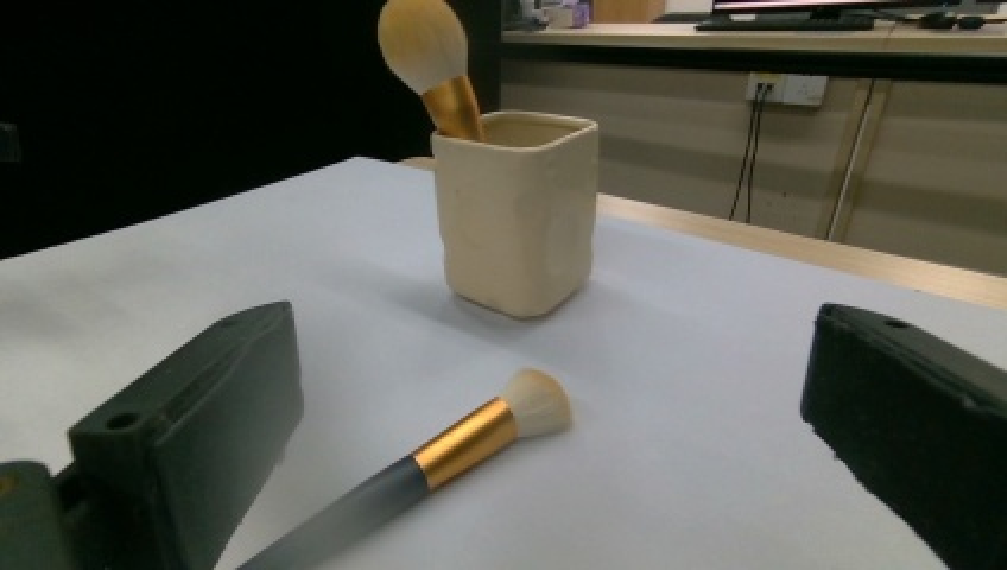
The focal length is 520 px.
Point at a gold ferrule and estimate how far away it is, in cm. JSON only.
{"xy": [483, 433], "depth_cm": 22.2}
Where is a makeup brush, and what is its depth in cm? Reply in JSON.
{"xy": [421, 32], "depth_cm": 26.7}
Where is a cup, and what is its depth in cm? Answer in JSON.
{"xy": [518, 179], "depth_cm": 27.0}
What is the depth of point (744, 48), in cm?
96.4
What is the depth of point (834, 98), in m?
1.218
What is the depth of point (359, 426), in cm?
25.3
